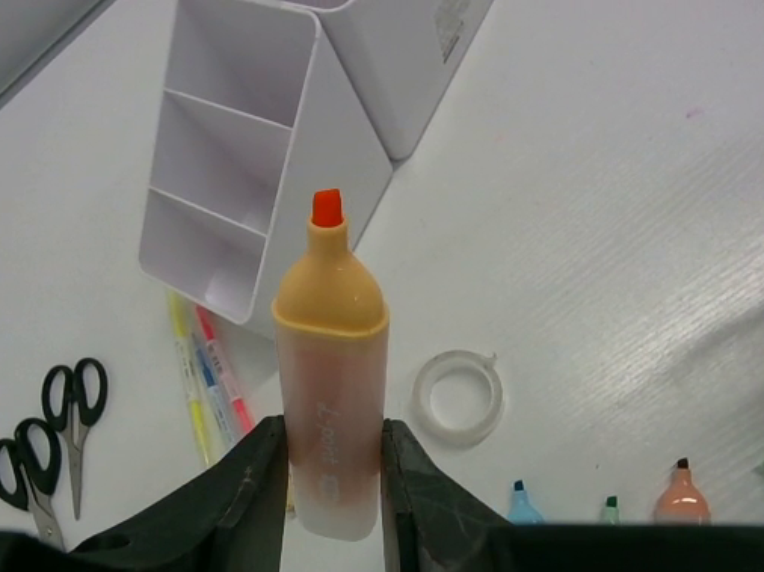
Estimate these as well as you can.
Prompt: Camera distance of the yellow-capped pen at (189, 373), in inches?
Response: 16.0 in

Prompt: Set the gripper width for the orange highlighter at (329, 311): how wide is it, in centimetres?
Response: 2.3 cm

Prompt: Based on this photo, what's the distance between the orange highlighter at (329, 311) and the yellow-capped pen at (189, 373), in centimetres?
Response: 31.7 cm

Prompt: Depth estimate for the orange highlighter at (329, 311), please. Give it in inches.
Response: 4.3 in

